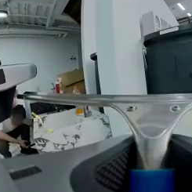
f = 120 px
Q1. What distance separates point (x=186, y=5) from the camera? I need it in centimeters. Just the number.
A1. 352

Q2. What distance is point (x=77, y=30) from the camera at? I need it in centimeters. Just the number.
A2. 355

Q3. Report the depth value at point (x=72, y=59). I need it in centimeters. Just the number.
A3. 421

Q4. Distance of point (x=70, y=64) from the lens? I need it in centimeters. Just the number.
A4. 420

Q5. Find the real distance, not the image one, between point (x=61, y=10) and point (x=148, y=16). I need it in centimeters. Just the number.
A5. 196

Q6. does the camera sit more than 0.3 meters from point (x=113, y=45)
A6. Yes

